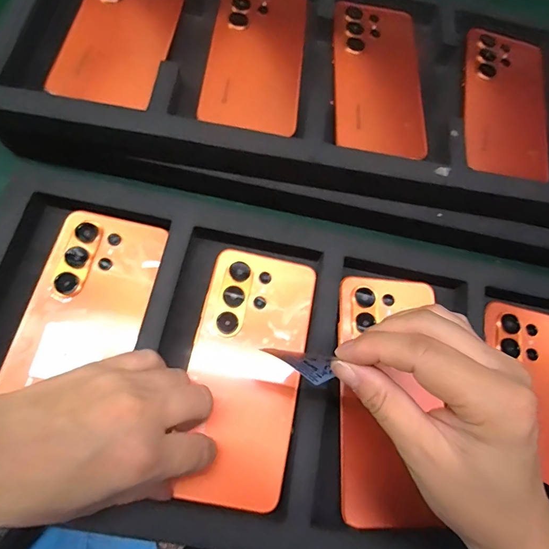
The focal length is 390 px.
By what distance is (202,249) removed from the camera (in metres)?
0.31

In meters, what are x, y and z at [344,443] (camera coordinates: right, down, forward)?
(0.049, 0.116, 0.263)

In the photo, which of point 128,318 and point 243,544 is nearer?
point 243,544

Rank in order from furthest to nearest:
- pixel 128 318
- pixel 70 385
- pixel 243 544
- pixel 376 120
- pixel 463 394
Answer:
pixel 376 120, pixel 128 318, pixel 243 544, pixel 70 385, pixel 463 394

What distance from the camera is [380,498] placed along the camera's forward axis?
25.2 cm

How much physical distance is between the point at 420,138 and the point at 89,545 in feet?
1.50

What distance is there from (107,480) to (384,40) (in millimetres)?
394

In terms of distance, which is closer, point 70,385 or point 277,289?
point 70,385

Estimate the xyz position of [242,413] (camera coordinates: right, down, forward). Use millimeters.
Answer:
(-22, 96, 267)

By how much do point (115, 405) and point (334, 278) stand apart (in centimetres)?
17.1

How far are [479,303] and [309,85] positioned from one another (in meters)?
0.23

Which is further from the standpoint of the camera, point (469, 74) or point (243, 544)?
point (469, 74)

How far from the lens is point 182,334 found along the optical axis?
0.931 ft

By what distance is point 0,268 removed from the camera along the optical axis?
0.882 ft

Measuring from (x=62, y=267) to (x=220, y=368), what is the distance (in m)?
0.13

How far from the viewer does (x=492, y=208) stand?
325mm

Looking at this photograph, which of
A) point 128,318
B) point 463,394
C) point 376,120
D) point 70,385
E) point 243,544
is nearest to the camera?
point 463,394

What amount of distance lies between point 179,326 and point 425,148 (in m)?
0.24

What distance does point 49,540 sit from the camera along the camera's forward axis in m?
0.37

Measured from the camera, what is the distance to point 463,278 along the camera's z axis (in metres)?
0.30

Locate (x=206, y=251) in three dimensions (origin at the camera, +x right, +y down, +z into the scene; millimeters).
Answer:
(-54, -19, 309)

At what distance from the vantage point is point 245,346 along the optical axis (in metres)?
0.28

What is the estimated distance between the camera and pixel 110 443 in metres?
0.18
